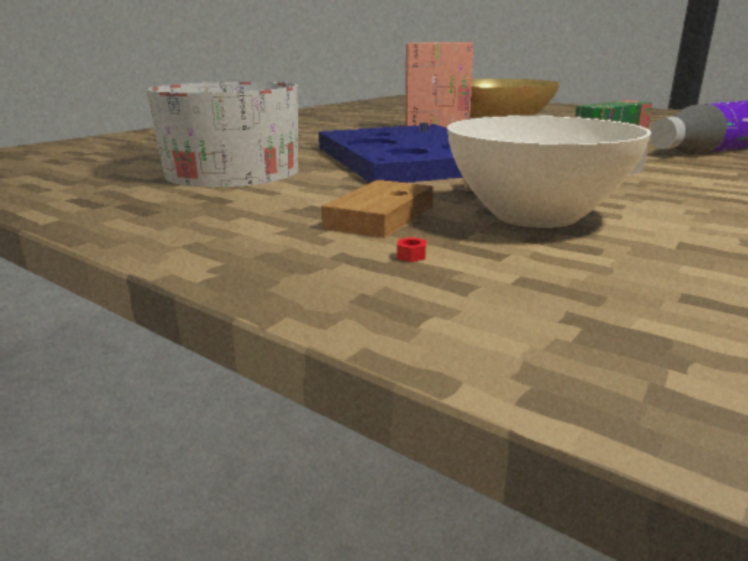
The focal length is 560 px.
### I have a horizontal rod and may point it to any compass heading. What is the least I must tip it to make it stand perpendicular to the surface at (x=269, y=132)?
3 deg.

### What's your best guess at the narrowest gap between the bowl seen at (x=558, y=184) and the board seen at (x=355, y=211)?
0.025 meters.

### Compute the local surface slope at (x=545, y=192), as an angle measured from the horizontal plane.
58 deg.

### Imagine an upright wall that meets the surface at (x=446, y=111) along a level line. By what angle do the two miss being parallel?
0 deg.

